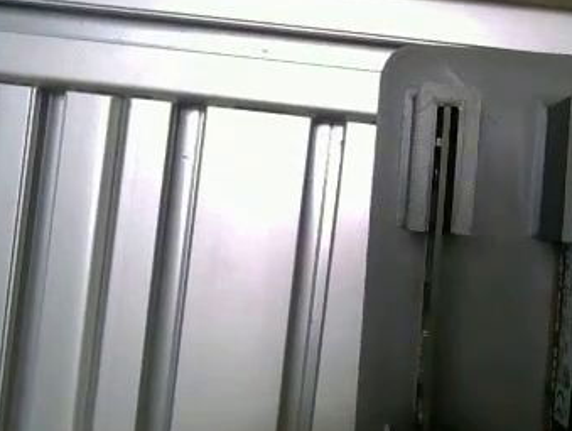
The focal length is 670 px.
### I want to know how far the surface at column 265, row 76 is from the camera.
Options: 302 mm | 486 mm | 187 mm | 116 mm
187 mm

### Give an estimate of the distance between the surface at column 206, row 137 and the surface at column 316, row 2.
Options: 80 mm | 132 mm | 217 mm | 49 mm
49 mm

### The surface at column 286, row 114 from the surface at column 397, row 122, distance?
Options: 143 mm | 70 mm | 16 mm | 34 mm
34 mm

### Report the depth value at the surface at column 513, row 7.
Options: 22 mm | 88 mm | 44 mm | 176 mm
176 mm

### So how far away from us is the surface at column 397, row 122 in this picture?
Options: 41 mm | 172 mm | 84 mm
172 mm

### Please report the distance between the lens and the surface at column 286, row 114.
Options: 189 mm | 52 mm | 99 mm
189 mm

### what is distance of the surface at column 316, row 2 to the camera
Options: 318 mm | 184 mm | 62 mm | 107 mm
184 mm

